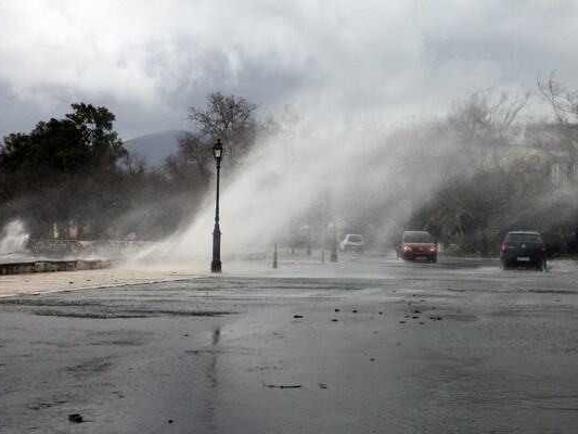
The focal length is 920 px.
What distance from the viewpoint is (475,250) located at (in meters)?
67.5

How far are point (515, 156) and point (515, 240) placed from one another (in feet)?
120

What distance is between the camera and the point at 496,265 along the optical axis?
50.1 meters

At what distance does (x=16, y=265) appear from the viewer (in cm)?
2894

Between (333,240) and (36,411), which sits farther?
(333,240)

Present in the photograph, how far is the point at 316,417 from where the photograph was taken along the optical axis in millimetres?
6608

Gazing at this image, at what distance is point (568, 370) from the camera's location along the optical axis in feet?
29.9

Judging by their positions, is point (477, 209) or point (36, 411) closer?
point (36, 411)

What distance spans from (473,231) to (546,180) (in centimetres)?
657

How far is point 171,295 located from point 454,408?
13.5 metres

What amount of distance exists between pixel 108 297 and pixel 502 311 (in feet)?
25.9

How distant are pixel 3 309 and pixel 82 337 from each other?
15.2ft

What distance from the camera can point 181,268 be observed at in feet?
122

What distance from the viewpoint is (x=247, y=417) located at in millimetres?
6575

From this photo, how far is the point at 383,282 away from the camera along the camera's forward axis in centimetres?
2730

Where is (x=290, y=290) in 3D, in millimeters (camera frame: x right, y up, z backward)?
(27, -1817, -22767)

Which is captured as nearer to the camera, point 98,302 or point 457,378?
point 457,378

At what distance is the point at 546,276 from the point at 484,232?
29.8 metres

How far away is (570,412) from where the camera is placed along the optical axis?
272 inches

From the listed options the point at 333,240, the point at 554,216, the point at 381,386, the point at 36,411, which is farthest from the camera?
the point at 554,216

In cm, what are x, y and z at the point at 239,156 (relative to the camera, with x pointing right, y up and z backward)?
(-430, 519, -7902)

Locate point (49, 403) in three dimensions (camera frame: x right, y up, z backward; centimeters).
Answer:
(-183, -142, -699)

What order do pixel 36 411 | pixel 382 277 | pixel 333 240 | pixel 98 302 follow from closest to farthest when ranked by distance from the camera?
pixel 36 411, pixel 98 302, pixel 382 277, pixel 333 240
